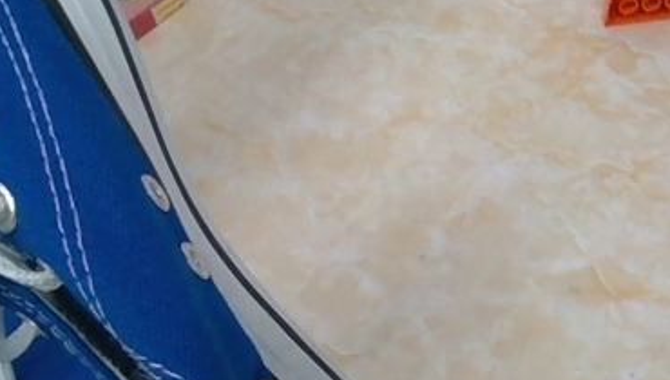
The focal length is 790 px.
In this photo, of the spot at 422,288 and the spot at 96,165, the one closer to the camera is the spot at 96,165.
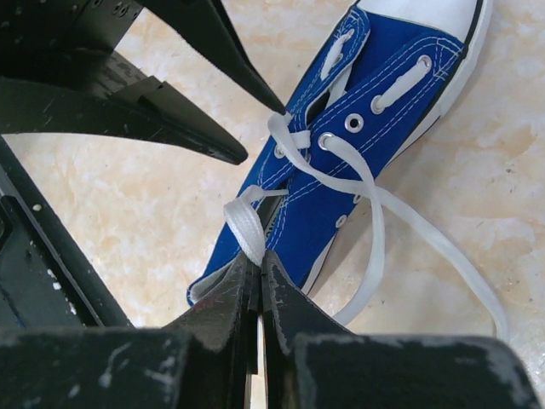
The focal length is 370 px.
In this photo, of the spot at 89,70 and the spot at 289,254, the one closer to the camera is the spot at 89,70.
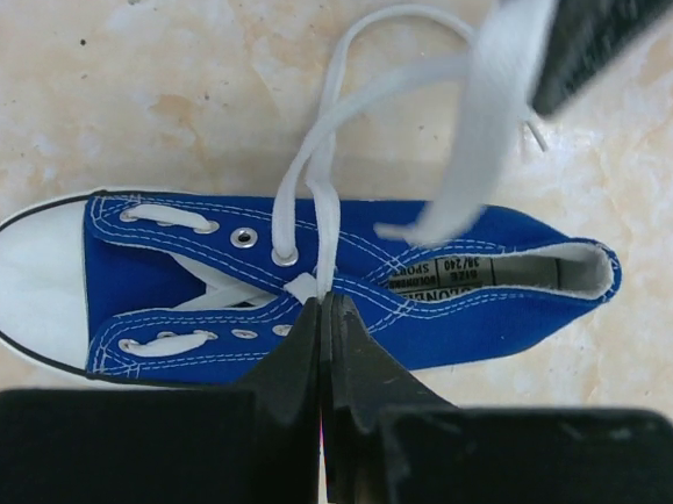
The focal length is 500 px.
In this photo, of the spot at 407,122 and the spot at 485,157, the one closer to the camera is the spot at 485,157.
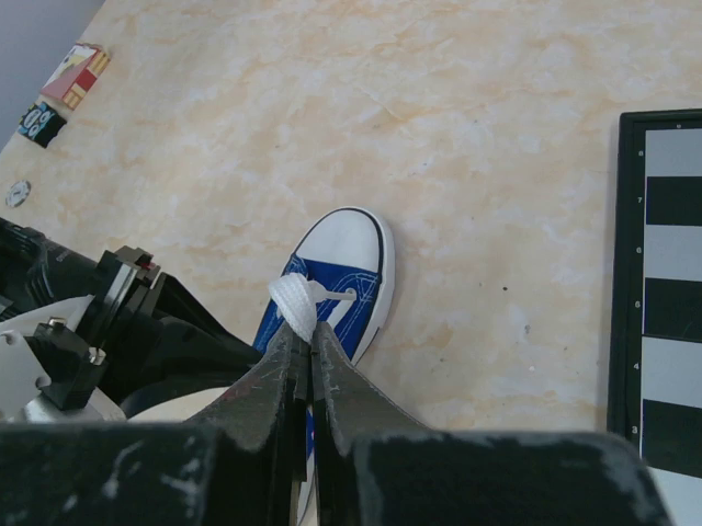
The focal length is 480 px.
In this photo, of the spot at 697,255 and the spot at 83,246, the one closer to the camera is the spot at 697,255.
